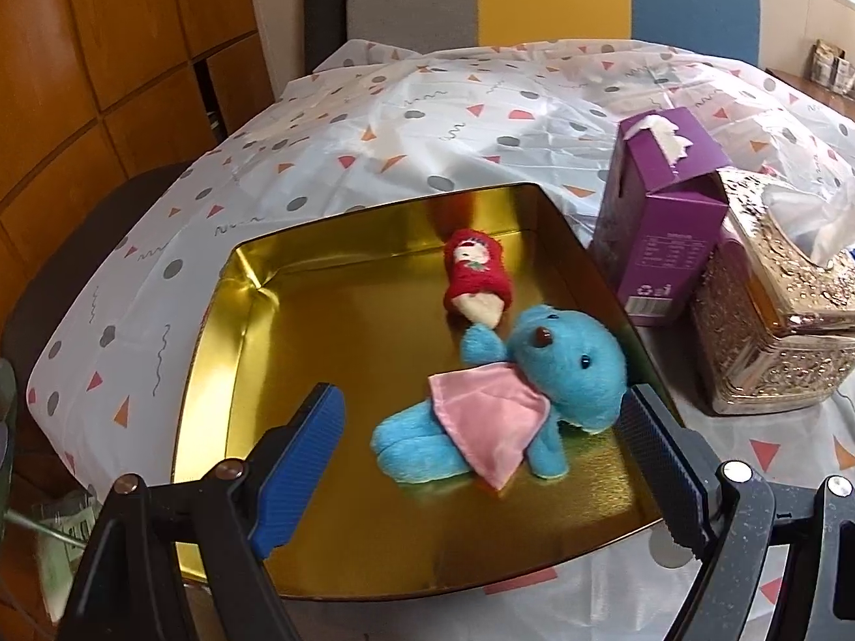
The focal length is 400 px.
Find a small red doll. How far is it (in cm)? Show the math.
Pixel: (477, 277)
Edges: (449, 279), (509, 279)
Size in the image = 509 − 449 = 60 px
Real size ≈ 4.1 cm
Depth = focal length × real size ÷ size in the image = 400 × 4.1 ÷ 60 = 27.3 cm
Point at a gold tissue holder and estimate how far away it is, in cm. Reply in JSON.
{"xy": [790, 316], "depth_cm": 16.8}
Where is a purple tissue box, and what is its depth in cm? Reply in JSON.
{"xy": [661, 210], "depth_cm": 21.8}
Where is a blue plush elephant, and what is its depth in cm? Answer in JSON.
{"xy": [537, 394], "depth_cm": 20.8}
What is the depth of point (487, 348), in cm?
23.3
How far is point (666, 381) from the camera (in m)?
0.253
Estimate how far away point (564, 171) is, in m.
0.457
